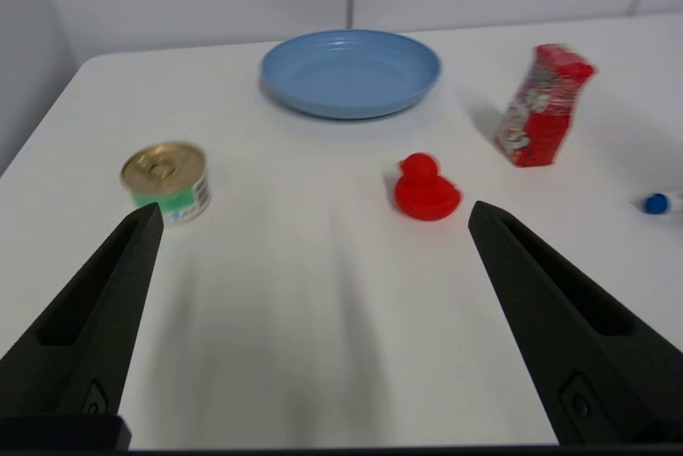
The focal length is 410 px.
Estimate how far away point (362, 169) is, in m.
0.360
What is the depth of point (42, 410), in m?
0.062
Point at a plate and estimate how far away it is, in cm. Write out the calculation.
Pixel: (339, 73)
Edge pixels: (261, 74), (439, 74)
Apparent span = 439 − 261 = 178 px
Physical span ≈ 19.5 cm
Distance = focal length × physical span / apparent span = 410 × 19.5 / 178 = 44.9 cm
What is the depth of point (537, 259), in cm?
9.4
